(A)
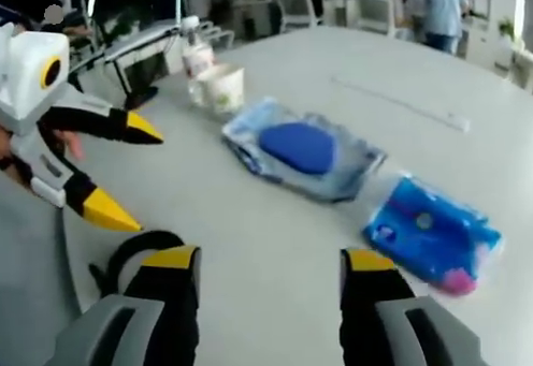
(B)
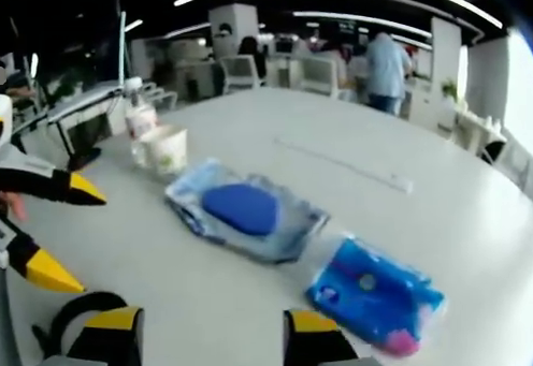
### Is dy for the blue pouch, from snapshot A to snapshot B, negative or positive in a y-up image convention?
negative

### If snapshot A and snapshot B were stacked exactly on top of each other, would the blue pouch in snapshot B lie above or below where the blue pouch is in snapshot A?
below

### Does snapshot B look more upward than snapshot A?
yes

